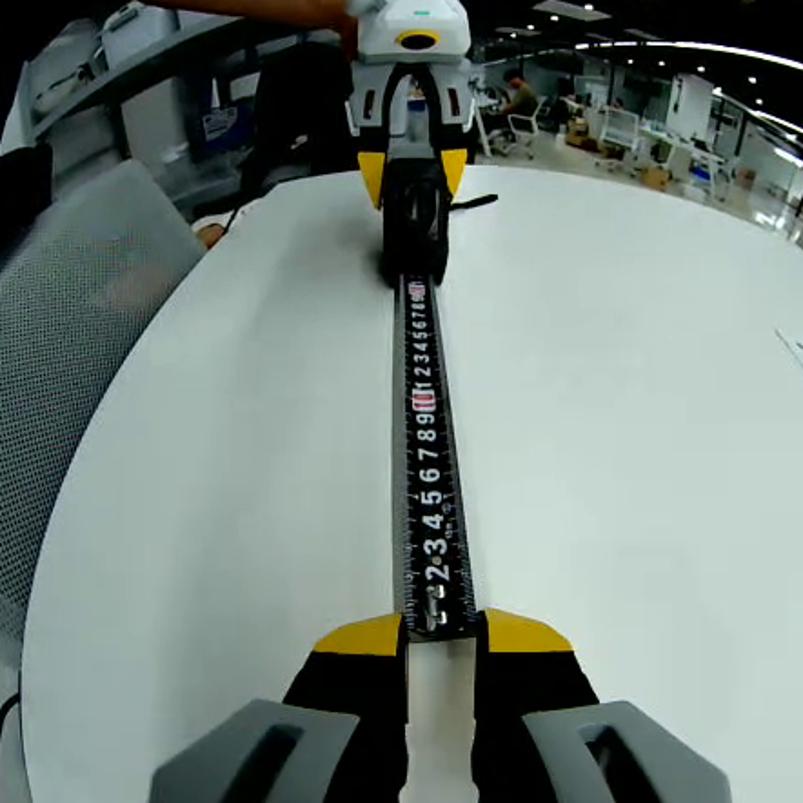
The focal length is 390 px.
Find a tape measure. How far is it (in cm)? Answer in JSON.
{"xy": [436, 565], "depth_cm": 12.6}
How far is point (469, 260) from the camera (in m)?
0.29
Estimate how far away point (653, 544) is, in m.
0.15
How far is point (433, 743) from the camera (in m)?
0.10
